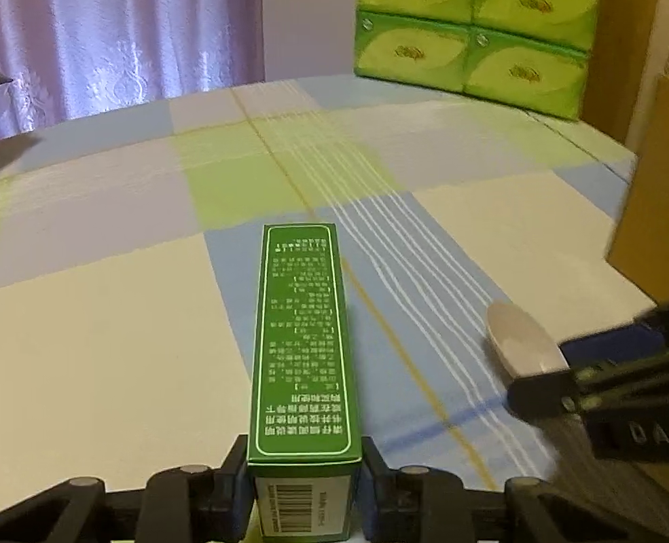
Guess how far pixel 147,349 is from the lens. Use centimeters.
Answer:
22.2
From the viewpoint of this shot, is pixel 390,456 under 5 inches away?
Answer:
No
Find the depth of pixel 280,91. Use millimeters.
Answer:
521
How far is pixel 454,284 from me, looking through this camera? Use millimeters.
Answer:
270
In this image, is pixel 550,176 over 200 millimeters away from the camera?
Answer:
Yes
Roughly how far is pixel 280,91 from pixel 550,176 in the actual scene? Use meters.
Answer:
0.291
